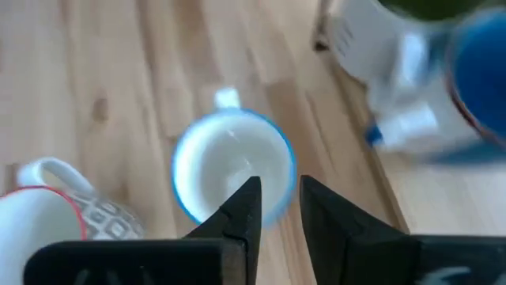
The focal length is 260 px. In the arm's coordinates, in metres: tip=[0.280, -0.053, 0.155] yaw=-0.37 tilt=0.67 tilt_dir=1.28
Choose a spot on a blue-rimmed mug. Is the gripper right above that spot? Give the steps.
Blue-rimmed mug: at (232, 147)
Where the gripper would land: (279, 200)
Gap right in the image ≈ -0.036 m
Gap up in the image ≈ 0.042 m
Image right, in the arm's axes = (cos(yaw), sin(yaw)) = (cos(-0.37), sin(-0.37)) = (0.932, -0.362)
Image up, in the arm's axes = (-sin(yaw), cos(yaw)) = (0.362, 0.932)
Move = gap right × image right + gap up × image up = -0.036 × (0.932, -0.362) + 0.042 × (0.362, 0.932) = (-0.018, 0.052) m
Goal = tip + move = (0.280, -0.053) + (-0.018, 0.052) = (0.262, -0.001) m
Distance to move = √((-0.018)² + 0.052²) = 0.055 m
Lined up (within 0.02 m)? 0.055 ≥ 0.02, so no
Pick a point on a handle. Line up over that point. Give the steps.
Handle: at (30, 174)
Where the gripper would land: (279, 200)
Gap right in the image ≈ -0.183 m
Gap up in the image ≈ 0.018 m
Image right, in the arm's axes = (cos(yaw), sin(yaw)) = (cos(-0.37), sin(-0.37)) = (0.932, -0.362)
Image up, in the arm's axes = (-sin(yaw), cos(yaw)) = (0.362, 0.932)
Move = gap right × image right + gap up × image up = -0.183 × (0.932, -0.362) + 0.018 × (0.362, 0.932) = (-0.164, 0.083) m
Goal = tip + move = (0.280, -0.053) + (-0.164, 0.083) = (0.116, 0.030) m
Distance to move = √((-0.164)² + 0.083²) = 0.184 m
Lined up before the move (within 0.02 m)? 0.184 ≥ 0.02, so no
